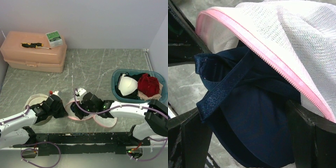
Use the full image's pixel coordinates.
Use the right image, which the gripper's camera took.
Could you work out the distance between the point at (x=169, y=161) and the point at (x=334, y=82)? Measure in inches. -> 4.3 in.
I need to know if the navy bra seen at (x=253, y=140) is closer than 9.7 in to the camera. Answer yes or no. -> Yes.
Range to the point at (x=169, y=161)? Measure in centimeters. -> 6.9 cm.
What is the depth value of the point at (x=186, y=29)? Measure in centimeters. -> 13.7 cm.
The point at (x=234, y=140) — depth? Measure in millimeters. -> 128 mm.
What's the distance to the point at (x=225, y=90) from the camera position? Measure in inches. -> 4.0 in.
